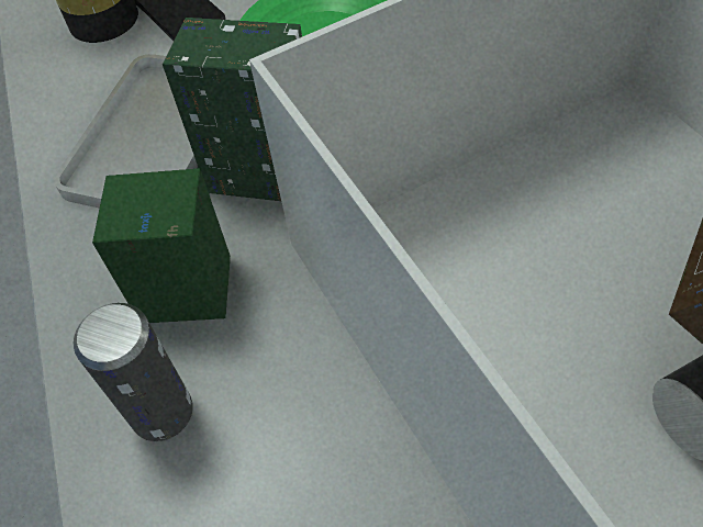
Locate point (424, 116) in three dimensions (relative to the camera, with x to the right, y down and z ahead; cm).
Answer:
(6.3, -12.7, 66.4)

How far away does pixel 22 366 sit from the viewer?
165.3cm

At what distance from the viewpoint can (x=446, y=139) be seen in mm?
704

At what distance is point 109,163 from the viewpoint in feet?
2.577

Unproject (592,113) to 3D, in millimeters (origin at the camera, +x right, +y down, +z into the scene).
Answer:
(241, -150, 774)

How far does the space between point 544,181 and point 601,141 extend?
77 millimetres

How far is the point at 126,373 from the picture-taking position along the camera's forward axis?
0.510 m

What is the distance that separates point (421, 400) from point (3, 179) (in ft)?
5.856

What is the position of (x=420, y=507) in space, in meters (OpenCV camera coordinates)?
(0.050, 0.180, 0.564)

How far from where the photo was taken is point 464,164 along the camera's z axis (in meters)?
0.747

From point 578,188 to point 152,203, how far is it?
391 millimetres

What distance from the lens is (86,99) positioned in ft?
2.788

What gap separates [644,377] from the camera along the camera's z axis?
0.609 metres

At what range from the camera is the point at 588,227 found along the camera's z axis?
694 millimetres

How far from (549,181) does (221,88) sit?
12.55 inches

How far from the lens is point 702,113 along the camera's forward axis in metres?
0.732

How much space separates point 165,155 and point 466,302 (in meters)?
0.351
